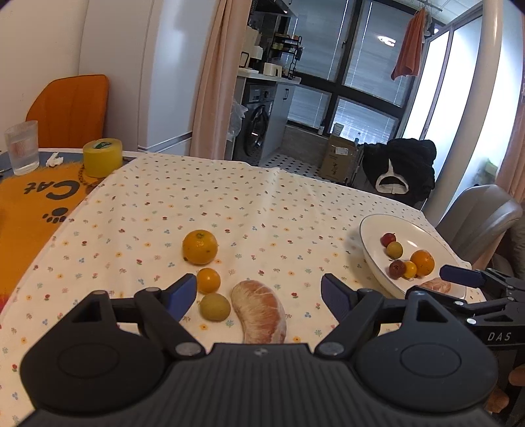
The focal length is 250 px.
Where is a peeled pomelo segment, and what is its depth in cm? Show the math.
Position in the image: (259, 310)
Opposite edges: (239, 319), (282, 305)
Apparent span = sqrt((282 - 239)^2 + (319 - 305)^2) = 45 px
True span: about 4.2 cm
Depth = focal length * true span / apparent span = 250 * 4.2 / 45 = 23.3 cm
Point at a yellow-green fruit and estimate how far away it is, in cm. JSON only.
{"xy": [215, 306], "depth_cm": 20.3}
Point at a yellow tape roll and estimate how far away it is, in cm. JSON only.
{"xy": [102, 158], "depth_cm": 35.7}
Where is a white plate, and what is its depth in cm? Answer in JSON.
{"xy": [369, 236], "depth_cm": 35.2}
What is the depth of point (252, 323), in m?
0.21
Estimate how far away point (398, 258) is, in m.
0.35
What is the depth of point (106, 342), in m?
0.05
